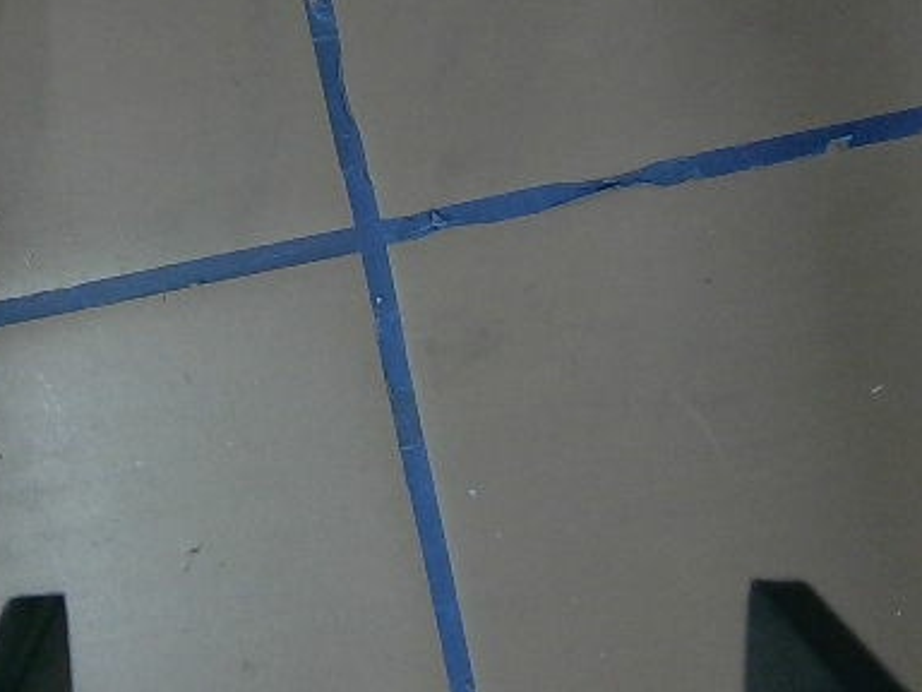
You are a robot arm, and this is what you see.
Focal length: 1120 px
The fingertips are 0.272 m off the work surface.
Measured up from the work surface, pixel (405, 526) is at 0.000 m.
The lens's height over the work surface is 0.425 m.
